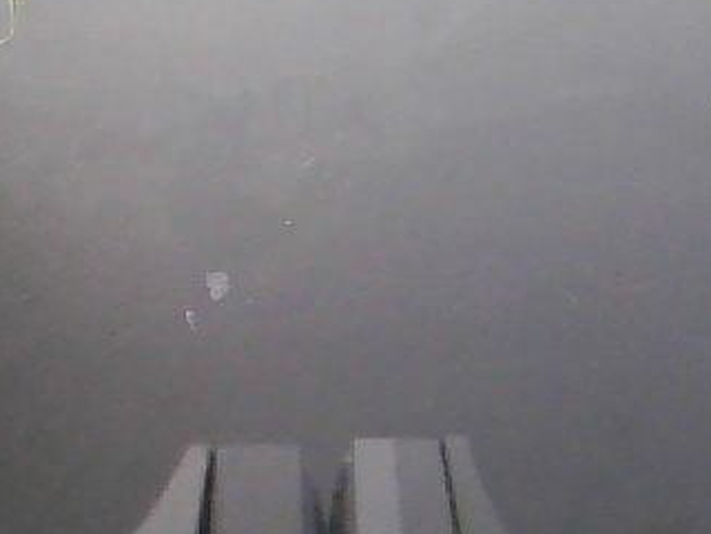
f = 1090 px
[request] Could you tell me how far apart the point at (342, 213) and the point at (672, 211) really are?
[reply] 0.111 metres
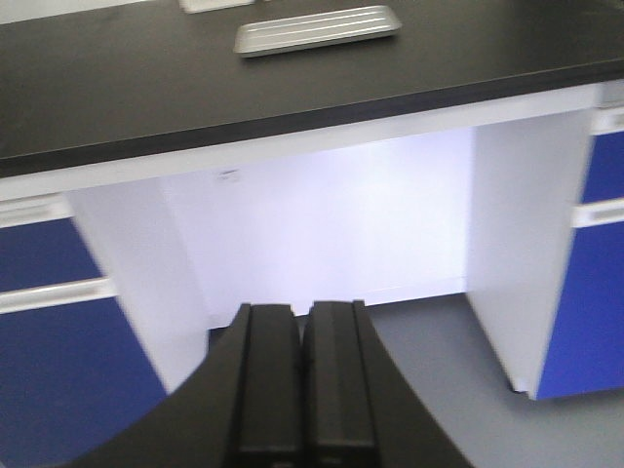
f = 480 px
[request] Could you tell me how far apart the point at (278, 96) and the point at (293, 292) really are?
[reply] 0.752 metres
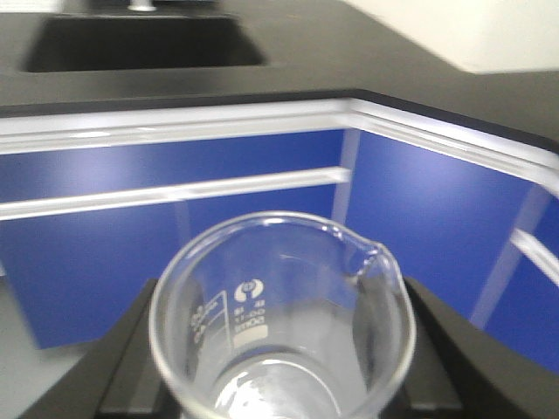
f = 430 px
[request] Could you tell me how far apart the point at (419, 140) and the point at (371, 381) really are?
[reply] 0.849 metres
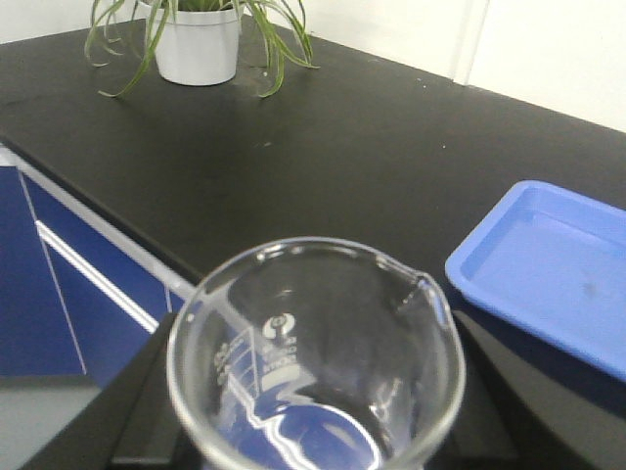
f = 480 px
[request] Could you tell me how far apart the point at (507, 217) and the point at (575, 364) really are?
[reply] 0.197 metres
